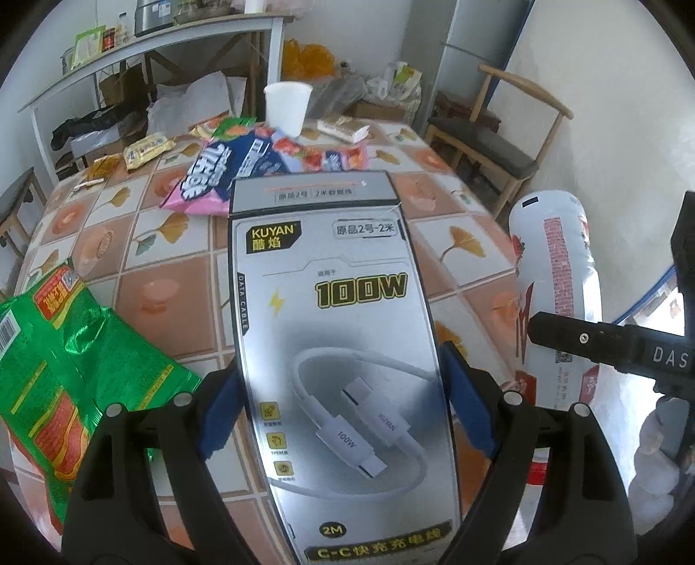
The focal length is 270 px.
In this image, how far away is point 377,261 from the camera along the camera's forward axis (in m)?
0.114

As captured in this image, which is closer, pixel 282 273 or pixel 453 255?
pixel 282 273

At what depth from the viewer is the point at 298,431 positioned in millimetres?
84

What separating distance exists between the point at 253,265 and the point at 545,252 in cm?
16.8

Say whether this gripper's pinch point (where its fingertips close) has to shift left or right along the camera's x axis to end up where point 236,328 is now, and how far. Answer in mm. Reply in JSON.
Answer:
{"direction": "left", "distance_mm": 44}

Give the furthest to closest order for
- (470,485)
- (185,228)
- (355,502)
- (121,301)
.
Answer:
(185,228) > (121,301) > (470,485) > (355,502)

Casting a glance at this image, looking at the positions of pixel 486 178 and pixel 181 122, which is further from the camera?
pixel 486 178

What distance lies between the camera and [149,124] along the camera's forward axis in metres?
0.821

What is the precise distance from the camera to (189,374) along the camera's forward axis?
0.143 metres

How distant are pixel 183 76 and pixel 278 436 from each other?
1928 millimetres

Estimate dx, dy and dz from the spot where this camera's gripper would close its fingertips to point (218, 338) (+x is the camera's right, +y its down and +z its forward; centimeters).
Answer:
(-9.3, 0.9, 4.1)

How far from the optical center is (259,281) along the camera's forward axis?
4.11 inches

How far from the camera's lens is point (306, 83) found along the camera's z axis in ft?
4.241

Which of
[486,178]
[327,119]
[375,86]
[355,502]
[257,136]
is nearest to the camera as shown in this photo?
[355,502]

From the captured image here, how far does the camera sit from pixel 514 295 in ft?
0.789

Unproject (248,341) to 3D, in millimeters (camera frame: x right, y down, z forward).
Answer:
(-38, 25, 95)

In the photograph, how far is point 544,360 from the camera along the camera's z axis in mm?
119

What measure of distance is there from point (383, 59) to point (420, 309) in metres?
2.296

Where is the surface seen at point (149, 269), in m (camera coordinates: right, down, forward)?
(-0.183, -0.007, 0.196)

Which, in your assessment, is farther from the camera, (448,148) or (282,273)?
(448,148)

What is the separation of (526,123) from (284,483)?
1.734 meters

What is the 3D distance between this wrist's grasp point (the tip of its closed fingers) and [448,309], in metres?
0.123

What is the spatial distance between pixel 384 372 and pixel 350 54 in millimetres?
2247

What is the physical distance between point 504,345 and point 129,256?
36.5 cm

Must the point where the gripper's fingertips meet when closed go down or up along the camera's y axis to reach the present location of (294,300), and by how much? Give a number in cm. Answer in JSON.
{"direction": "up", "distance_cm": 2.6}

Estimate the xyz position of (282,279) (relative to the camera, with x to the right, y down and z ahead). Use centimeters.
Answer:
(-2.7, 0.1, 10.6)

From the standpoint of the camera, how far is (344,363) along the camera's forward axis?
0.314ft
